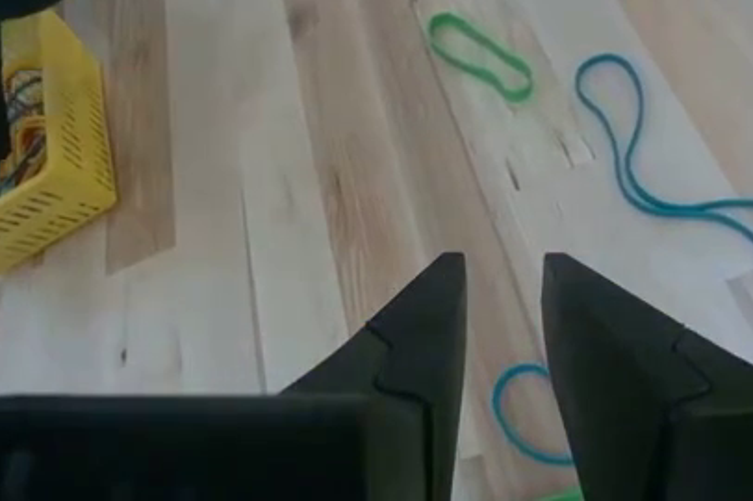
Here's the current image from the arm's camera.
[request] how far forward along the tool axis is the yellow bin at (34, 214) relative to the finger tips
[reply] 19.4 cm
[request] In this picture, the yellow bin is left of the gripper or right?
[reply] Left
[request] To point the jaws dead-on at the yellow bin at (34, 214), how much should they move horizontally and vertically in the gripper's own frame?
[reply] Left 23.1 cm; down 7.7 cm
